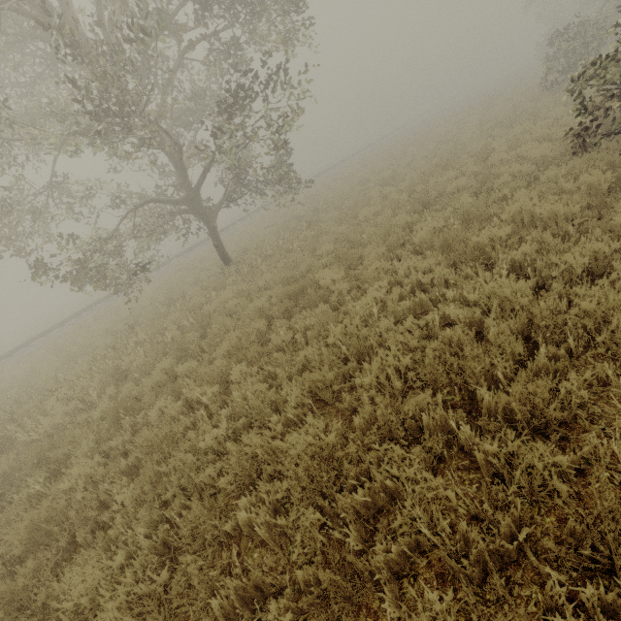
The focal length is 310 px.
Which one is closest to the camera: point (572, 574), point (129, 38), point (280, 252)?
point (572, 574)

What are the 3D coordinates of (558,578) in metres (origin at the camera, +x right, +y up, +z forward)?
(1.55, -1.68, 1.95)

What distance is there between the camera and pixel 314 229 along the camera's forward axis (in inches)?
475

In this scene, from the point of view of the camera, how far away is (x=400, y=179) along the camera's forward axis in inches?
543

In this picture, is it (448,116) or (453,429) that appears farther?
(448,116)

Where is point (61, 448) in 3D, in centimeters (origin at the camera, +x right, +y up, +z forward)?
(-482, -268, 602)

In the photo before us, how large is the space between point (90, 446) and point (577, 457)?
686 cm

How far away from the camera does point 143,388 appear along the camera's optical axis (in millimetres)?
6691

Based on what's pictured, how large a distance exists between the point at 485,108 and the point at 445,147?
31.2 feet

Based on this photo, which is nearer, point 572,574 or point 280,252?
point 572,574

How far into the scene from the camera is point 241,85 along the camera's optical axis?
30.3 ft

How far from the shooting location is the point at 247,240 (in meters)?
19.0

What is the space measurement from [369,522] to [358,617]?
667 mm

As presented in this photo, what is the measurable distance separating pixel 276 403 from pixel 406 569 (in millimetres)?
2570

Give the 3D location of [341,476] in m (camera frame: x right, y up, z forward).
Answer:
(0.32, -1.73, 3.22)

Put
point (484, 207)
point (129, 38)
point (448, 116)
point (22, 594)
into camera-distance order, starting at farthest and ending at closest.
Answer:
point (448, 116) > point (129, 38) > point (484, 207) > point (22, 594)

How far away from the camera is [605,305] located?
3045 millimetres

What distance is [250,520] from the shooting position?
10.4 feet

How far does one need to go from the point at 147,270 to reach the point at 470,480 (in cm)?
1233

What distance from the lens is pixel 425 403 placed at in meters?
3.33
